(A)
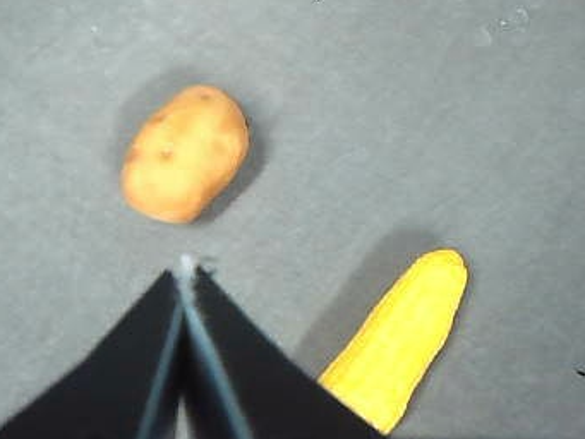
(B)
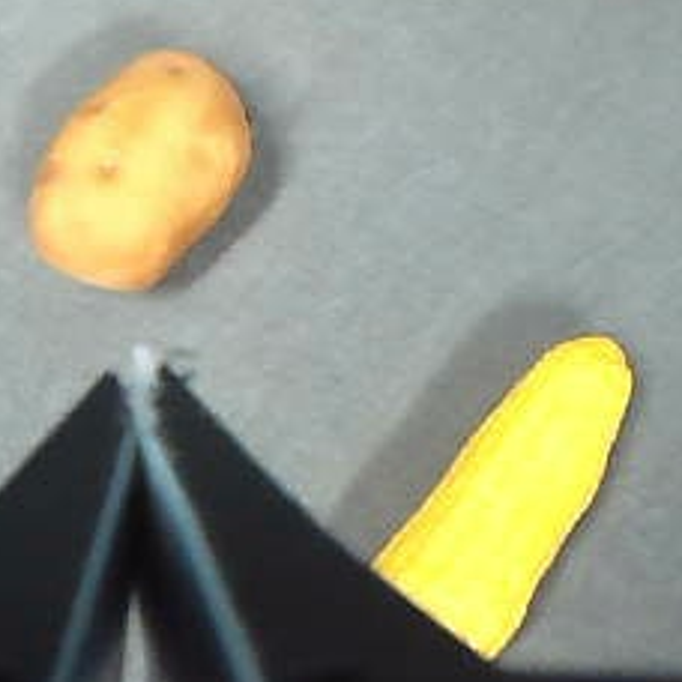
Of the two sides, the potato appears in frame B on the left.
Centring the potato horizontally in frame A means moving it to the right.
